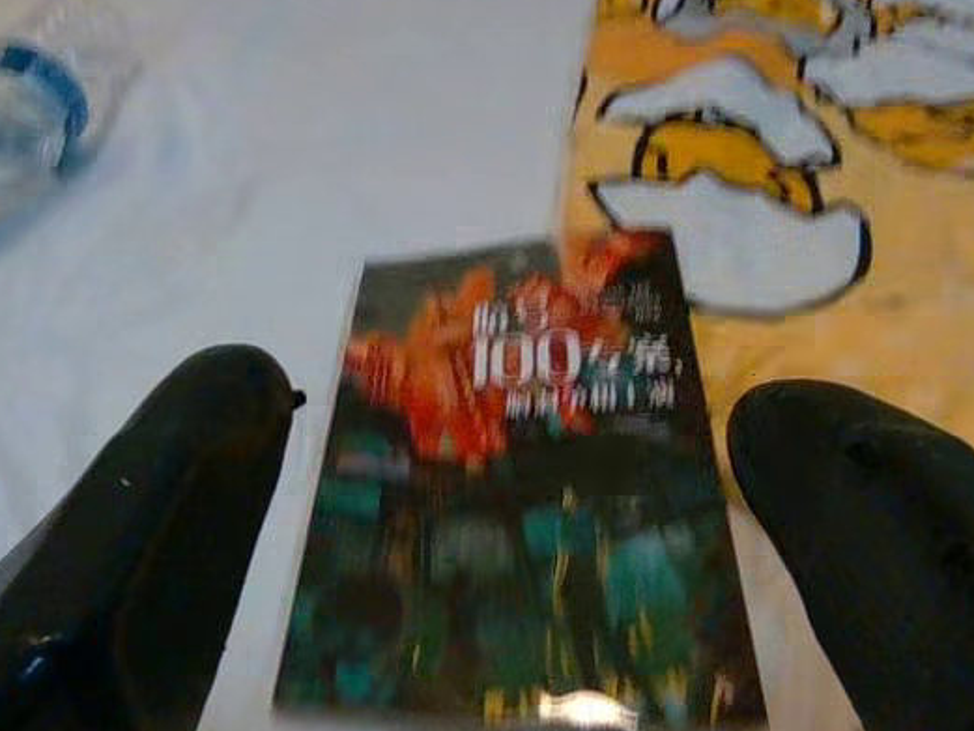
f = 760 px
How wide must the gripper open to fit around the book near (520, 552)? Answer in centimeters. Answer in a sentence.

It's about 14.2 cm across.

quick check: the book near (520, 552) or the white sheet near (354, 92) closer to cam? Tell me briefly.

The book.

